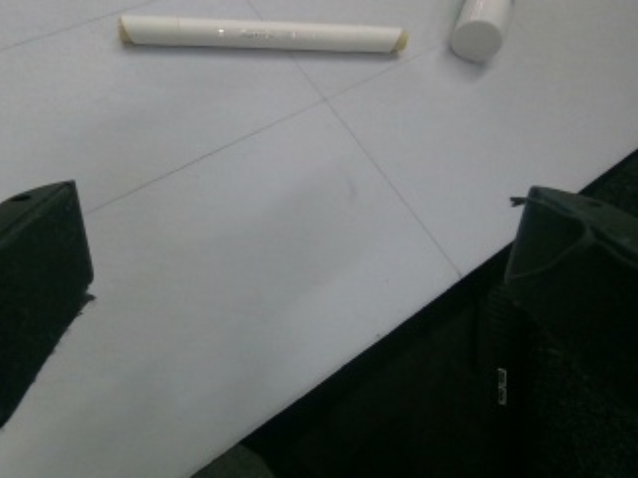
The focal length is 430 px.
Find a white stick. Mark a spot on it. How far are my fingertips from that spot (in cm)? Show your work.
Where the fingertips would meet: pixel (288, 220), depth ~ 10.8 cm
White stick: pixel (144, 30), depth ~ 20.6 cm
Forward = object depth - fingertip depth = 20.6 - 10.8 = 9.8 cm
Right of the fingertips ~ -6.4 cm
Down from the fingertips ~ -9.5 cm
Total distance = sqrt(forward**2 + right**2 + down**2) = sqrt(9.8**2 + (-6.4)**2 + (-9.5)**2) = 15.1 cm
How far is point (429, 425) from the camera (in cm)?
23.4
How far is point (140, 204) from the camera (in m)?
0.181
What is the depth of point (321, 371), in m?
0.168
